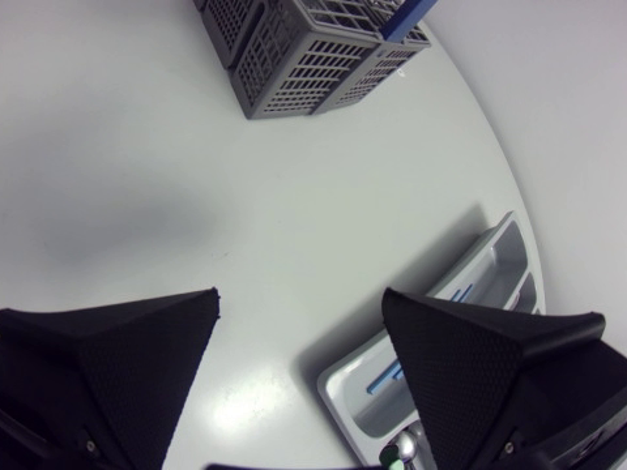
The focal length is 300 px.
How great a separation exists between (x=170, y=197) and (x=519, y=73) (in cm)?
66.2

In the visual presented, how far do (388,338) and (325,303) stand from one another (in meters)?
0.06

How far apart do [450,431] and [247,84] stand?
0.26 meters

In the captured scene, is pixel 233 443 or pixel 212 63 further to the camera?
pixel 212 63

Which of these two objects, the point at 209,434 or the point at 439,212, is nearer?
the point at 209,434

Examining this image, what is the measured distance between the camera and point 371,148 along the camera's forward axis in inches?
12.32

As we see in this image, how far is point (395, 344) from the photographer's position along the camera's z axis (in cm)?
9.7

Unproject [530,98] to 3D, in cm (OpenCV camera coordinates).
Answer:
(45.5, -27.4, 44.5)

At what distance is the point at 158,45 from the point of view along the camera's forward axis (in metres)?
0.21

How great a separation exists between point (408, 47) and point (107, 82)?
255mm

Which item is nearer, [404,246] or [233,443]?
[233,443]

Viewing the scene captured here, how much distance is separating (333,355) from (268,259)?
9.9 cm

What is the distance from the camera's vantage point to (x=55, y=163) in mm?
154

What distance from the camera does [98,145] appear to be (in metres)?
0.17

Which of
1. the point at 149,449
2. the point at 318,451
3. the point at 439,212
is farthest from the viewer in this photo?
the point at 439,212

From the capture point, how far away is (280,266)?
23.0 cm

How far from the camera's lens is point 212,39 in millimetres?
238

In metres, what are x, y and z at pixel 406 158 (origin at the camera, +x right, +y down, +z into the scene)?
(0.114, -0.092, 0.340)

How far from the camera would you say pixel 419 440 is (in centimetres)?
23.8

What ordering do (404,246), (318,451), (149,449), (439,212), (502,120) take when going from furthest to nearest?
(502,120), (439,212), (404,246), (318,451), (149,449)

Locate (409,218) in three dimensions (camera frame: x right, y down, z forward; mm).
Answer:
(106, -17, 317)

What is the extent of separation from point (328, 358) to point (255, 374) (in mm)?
64

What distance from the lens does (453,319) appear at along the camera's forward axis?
64 mm
